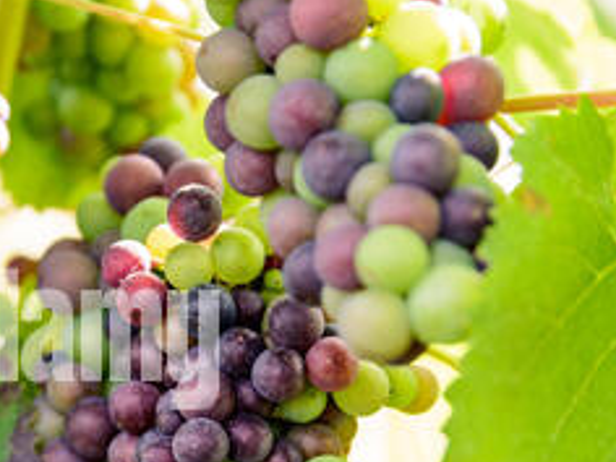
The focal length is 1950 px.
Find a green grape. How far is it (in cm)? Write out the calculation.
Pixel: (445, 304)
Edges: (424, 340), (465, 267)
Size in pixels = sqrt((465 - 424)^2 + (340 - 267)^2) = 84 px
Physical size ≈ 1.5 cm
Distance = focal length * physical size / size in pixels = 1950 * 1.5 / 84 = 34.8 cm
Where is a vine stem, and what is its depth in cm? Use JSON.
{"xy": [105, 11], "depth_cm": 45.1}
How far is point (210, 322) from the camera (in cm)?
40.5
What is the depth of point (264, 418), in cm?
40.6
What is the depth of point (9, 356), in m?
0.484
